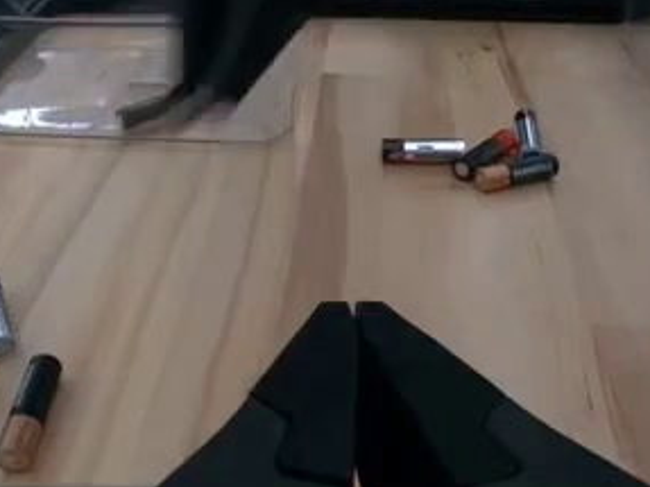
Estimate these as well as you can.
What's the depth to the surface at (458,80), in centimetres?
Roughly 53.3 cm
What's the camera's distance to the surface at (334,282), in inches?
Roughly 14.0 in
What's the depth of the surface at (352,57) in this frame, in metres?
Roughly 0.566 m
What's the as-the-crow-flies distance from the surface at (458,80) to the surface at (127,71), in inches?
Roughly 9.4 in
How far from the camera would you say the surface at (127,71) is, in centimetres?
Roughly 43.0 cm
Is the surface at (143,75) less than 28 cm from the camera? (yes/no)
No
